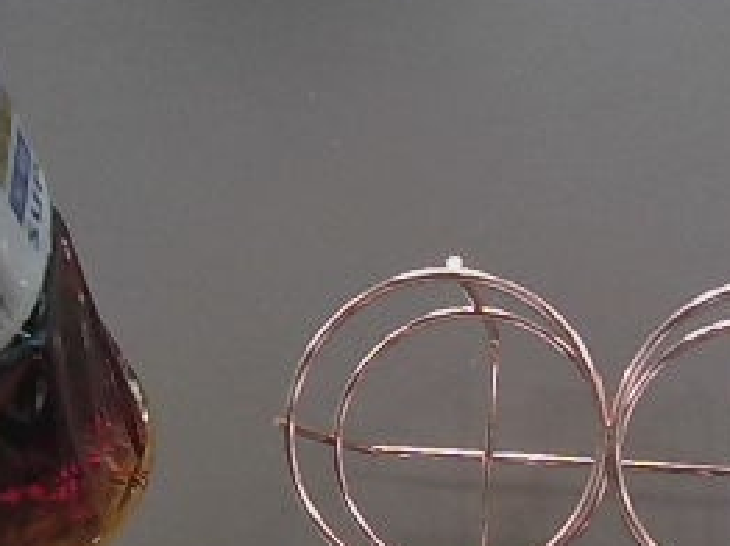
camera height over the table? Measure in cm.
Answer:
46.7
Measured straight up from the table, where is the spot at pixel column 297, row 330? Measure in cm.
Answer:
0.0
